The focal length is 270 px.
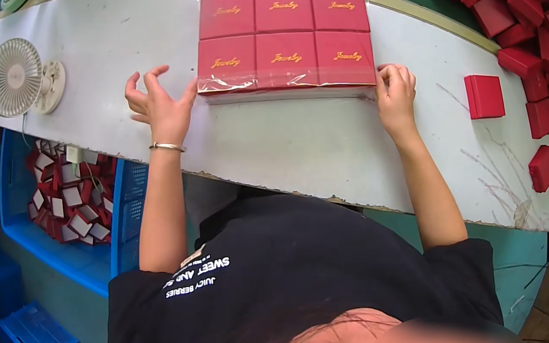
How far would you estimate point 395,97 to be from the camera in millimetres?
366

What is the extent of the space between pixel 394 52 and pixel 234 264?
0.46 metres

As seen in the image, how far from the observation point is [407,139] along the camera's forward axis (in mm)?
367

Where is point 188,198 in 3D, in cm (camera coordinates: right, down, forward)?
(-21.7, 7.0, 64.6)

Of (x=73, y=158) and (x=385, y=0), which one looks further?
(x=73, y=158)

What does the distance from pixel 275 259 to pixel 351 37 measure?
1.111ft

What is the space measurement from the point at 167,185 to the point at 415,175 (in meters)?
0.38

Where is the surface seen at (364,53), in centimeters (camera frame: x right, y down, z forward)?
(13.9, -18.3, 36.5)

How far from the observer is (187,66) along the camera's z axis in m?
0.45

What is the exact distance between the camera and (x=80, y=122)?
1.536ft

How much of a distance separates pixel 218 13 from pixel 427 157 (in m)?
0.40

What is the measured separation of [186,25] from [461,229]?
0.62 meters

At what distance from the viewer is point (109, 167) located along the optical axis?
963mm

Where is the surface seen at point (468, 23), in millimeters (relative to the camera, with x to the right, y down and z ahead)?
(448, -343, 419)

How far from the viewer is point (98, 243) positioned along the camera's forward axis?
3.389 feet

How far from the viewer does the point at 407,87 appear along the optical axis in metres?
0.37

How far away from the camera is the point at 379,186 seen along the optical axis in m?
0.46

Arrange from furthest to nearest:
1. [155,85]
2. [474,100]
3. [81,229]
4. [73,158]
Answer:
[81,229] > [73,158] > [474,100] > [155,85]

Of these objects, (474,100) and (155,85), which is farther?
(474,100)

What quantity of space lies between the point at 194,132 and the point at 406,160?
362 mm

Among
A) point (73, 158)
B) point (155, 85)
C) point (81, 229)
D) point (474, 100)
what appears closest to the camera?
point (155, 85)

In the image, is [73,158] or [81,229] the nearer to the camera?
[73,158]

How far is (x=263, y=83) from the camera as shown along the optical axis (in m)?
0.38
